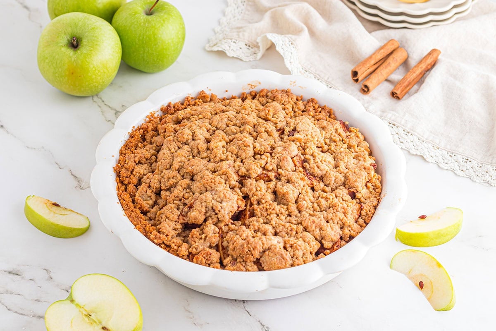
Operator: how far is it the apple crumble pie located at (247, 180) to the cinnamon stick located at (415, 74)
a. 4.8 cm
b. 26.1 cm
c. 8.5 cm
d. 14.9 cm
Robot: b
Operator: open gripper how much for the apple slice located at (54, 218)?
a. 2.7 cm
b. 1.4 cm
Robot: a
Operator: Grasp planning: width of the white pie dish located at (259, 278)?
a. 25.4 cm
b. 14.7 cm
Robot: a
